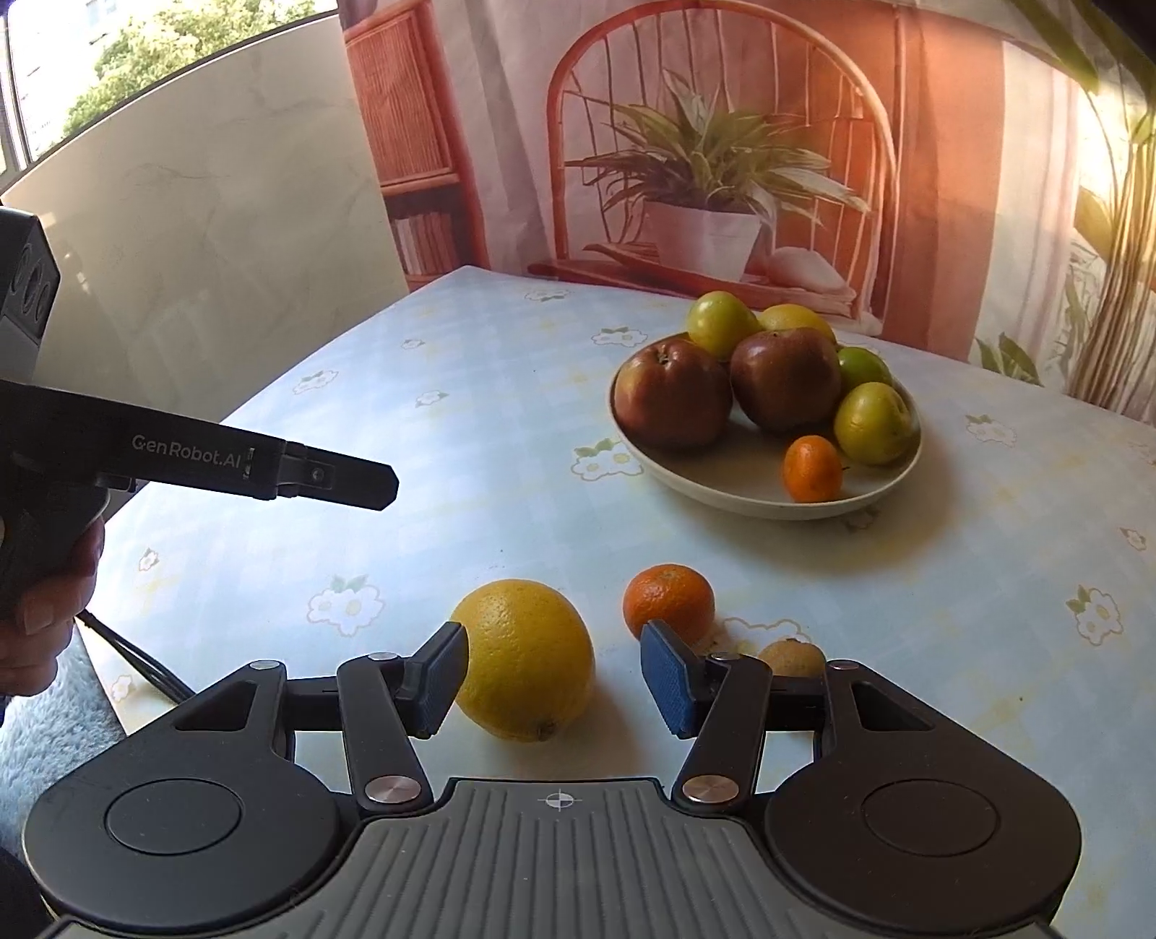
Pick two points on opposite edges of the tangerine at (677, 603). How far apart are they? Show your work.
Real span ≈ 3.8 cm
Opposite edges: (623, 597), (715, 608)
Span in pixels = √((715 − 623)² + (608 − 597)²) = 93 px
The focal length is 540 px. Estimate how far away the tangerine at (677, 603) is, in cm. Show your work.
Depth = focal length × real span / span in pixels = 540 × 3.8 / 93 = 22.1 cm
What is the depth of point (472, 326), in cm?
49.5
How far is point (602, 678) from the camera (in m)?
0.216
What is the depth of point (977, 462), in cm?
26.8
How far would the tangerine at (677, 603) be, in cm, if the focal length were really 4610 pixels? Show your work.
Depth = focal length × real span / span in pixels = 4610 × 3.8 / 93 = 188.4 cm
